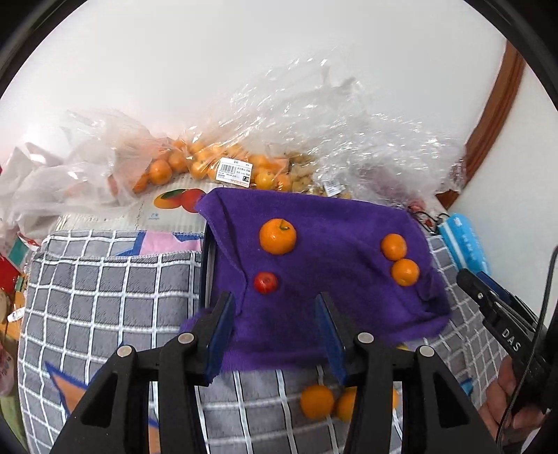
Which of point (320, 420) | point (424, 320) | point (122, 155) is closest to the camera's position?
point (320, 420)

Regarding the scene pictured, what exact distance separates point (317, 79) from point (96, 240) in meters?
0.36

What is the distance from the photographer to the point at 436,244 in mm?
340

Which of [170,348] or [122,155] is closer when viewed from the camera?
[170,348]

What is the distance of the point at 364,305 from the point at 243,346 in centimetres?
15.4

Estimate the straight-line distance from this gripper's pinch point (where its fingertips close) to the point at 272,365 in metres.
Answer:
0.08

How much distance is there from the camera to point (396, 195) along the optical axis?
1.113 feet

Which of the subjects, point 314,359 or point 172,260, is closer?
point 314,359

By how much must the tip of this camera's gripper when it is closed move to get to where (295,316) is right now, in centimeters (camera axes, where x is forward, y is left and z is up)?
(9.0, -2.2, -4.4)

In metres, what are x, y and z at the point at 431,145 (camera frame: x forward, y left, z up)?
(0.198, -0.199, 0.124)

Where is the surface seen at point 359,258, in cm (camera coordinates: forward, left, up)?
(28.4, -11.8, -2.2)

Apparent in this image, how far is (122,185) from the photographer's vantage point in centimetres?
19.8

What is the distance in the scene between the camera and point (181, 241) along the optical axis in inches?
9.79

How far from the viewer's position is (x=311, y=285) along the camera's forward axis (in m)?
0.25

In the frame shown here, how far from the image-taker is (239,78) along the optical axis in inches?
10.76

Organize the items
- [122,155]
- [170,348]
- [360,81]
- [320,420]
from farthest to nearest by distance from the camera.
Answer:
[360,81] → [122,155] → [320,420] → [170,348]

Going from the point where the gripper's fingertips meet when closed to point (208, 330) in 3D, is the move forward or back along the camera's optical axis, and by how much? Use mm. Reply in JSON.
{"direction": "back", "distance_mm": 49}

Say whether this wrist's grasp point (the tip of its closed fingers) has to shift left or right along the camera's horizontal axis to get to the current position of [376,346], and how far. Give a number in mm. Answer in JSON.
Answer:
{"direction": "right", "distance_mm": 39}

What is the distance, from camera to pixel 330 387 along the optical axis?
0.18m

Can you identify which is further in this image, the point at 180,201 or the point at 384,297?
the point at 180,201

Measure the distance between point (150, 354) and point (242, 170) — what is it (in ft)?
0.93

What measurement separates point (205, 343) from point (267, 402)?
14.6cm

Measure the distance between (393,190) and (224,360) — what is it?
0.36m

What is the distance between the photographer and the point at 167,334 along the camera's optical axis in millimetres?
177

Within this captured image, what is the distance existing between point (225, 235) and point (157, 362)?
0.606ft

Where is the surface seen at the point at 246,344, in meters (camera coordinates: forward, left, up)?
(0.191, 0.028, -0.098)

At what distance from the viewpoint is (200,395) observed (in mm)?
154
